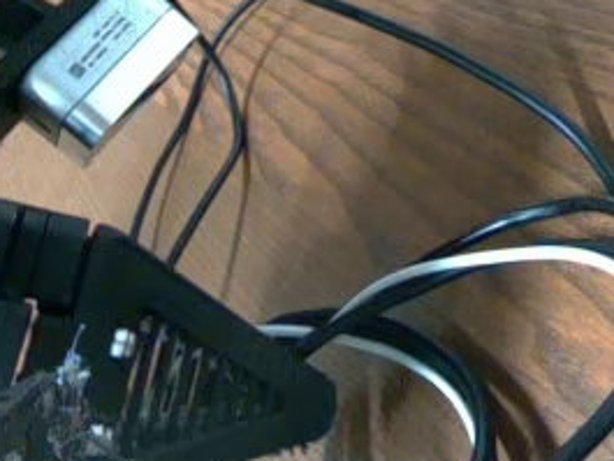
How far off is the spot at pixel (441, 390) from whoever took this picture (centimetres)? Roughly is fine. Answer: 20 centimetres
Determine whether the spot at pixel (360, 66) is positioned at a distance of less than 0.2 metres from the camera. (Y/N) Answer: N
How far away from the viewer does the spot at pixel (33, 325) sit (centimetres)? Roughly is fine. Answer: 16 centimetres
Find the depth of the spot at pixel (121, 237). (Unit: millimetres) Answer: 173 millimetres
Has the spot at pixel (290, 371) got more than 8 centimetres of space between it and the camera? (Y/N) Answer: Y
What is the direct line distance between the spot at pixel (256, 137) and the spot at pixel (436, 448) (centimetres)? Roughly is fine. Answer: 18 centimetres
